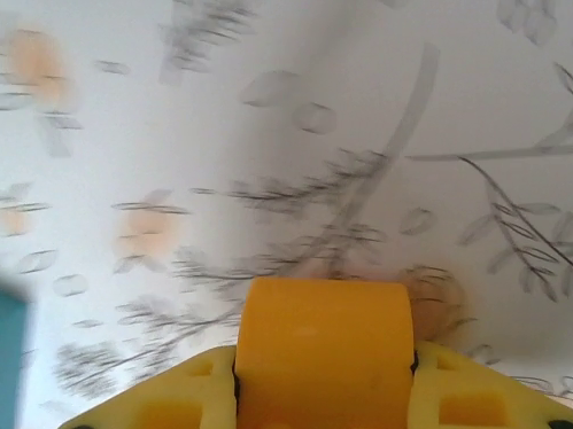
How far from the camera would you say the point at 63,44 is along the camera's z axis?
0.103m

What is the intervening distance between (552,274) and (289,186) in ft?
0.189

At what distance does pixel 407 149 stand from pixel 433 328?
4.0 centimetres

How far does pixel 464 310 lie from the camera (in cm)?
9.5

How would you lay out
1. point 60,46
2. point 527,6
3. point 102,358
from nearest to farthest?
point 527,6 < point 60,46 < point 102,358

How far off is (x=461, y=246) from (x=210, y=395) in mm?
56

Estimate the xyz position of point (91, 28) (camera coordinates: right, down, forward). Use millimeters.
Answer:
(-43, -41, 100)

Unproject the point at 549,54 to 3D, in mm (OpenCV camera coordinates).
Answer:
(48, -29, 78)

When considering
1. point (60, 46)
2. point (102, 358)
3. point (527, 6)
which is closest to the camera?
point (527, 6)

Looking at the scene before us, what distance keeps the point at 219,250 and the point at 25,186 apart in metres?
0.054

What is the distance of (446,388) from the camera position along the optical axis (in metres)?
0.072

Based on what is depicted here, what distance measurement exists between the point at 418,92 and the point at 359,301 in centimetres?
4.3

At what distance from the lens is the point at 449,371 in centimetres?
7.8

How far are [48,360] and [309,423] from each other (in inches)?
3.40

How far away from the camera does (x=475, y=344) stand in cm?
9.7

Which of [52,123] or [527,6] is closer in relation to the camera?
[527,6]

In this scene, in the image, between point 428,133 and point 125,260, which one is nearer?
point 428,133

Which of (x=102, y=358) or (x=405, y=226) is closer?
(x=405, y=226)

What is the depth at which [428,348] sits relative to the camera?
0.286 feet

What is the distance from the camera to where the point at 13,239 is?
0.122m

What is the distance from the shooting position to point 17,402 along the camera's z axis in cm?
13.8

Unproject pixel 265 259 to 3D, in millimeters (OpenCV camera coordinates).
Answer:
(-5, 10, 104)

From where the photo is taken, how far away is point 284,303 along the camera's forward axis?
89 millimetres
